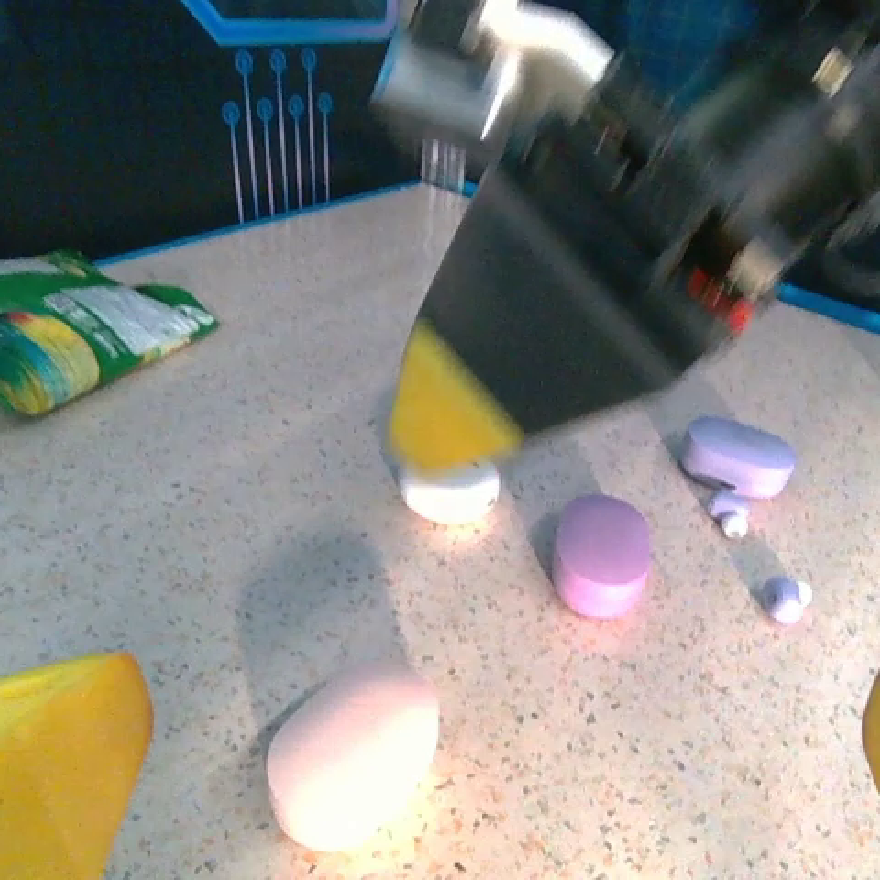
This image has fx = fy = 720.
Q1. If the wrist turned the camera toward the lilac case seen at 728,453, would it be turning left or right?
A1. Right

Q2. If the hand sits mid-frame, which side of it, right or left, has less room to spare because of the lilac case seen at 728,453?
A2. Right

